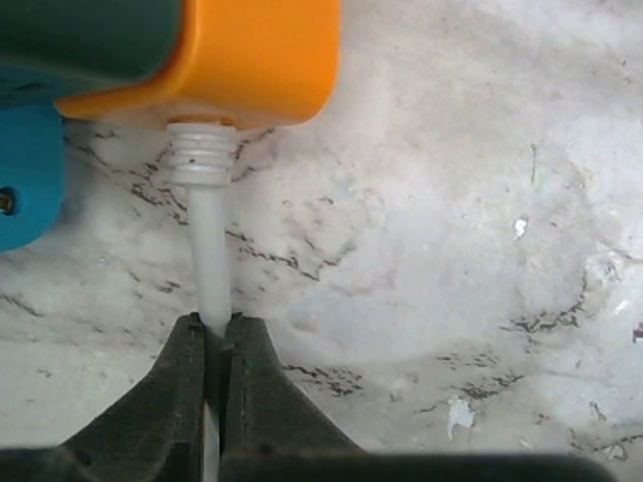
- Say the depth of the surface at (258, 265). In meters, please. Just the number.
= 0.15
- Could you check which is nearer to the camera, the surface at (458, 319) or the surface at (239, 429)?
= surface at (239, 429)
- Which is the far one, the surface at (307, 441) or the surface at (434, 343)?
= surface at (434, 343)
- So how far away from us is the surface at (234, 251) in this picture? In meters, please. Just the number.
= 0.15
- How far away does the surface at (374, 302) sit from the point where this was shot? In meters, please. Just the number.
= 0.15
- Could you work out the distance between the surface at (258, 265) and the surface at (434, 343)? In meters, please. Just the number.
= 0.04
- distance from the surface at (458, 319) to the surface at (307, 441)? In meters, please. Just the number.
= 0.08
